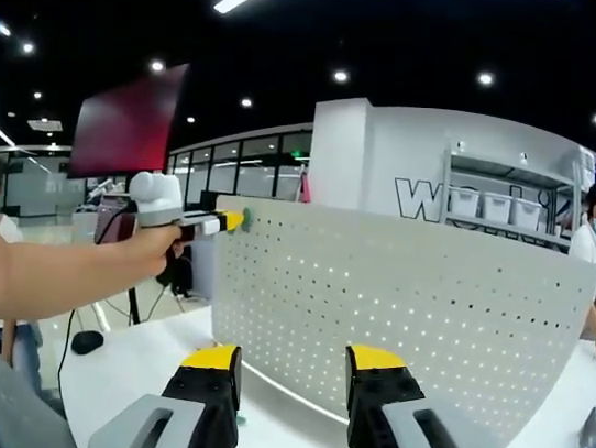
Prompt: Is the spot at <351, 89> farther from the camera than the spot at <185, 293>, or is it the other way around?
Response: The spot at <351, 89>.

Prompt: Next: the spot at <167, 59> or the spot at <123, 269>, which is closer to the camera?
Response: The spot at <123, 269>.

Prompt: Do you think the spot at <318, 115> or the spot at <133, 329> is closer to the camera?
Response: The spot at <133, 329>.

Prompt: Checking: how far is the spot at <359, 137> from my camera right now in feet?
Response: 8.4 ft.

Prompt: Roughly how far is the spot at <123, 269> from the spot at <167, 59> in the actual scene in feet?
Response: 11.3 ft.

